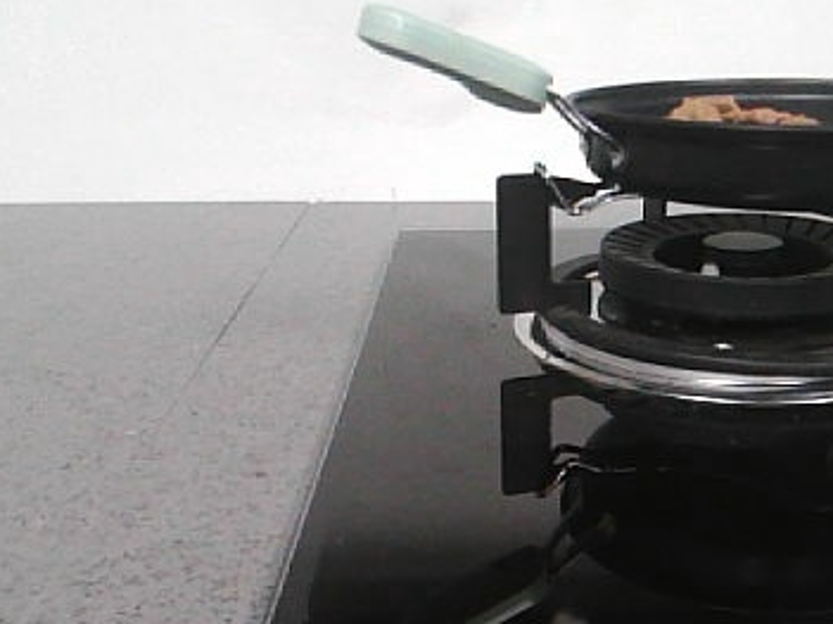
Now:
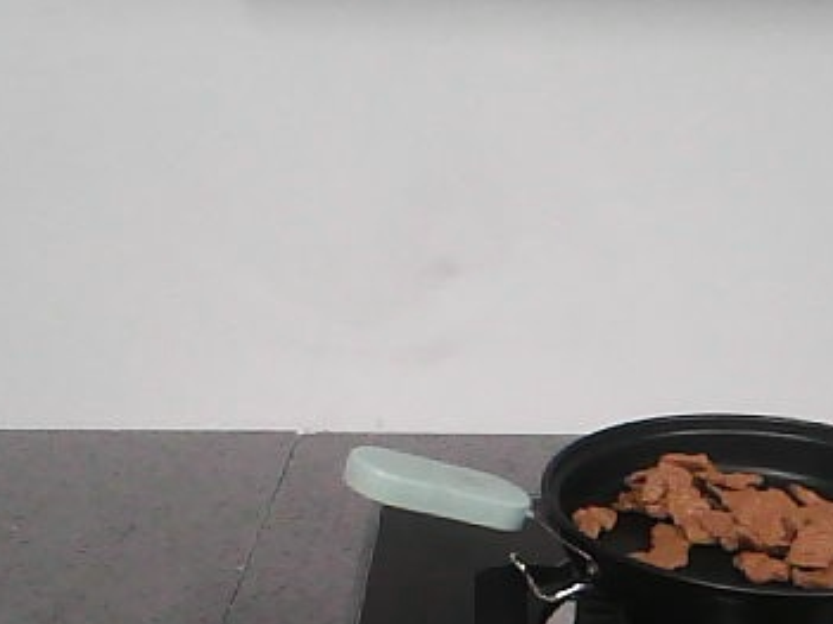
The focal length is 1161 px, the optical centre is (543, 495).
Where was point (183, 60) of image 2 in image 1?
out of view
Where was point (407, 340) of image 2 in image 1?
[418, 96]
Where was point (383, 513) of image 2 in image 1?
[399, 241]
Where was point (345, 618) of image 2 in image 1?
[363, 307]
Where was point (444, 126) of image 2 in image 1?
out of view
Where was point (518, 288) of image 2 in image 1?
[532, 34]
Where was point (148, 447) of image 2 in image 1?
[158, 210]
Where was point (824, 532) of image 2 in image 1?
out of view
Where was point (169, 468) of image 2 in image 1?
[180, 223]
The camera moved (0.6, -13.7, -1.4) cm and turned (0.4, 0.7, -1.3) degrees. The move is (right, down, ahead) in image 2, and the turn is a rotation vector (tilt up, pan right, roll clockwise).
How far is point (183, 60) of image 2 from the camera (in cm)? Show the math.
In image 1: out of view, so can't triangulate
Depth by eye ≈ 62.0 cm
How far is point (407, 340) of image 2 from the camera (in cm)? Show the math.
In image 1: (418, 96)
Lens distortion: small
With the camera's turn undone = (418, 96) rotated by (-0.4, -0.7, 1.3) degrees = (413, 102)
Shift in y = 102 - 340 = -238 px
Pixels from centre = 102 - 495 = -393 px
Depth = (focal length × move down - pixels from centre × move ahead) / shift = (1161 × (-13.7) - (-393) × (-1.4)) / (-238) = (-15905.7 - 550.2) / (-238) = -16455.9 / (-238) = 69.1 cm
